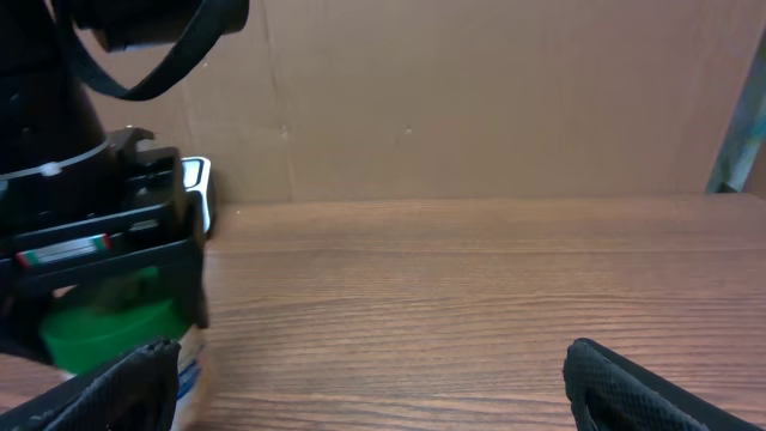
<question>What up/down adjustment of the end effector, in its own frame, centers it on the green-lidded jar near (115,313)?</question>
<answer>5.1 centimeters down</answer>
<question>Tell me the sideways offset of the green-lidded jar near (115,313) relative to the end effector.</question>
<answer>12.9 centimeters to the left</answer>
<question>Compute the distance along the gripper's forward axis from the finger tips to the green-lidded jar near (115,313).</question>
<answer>7.8 centimeters</answer>
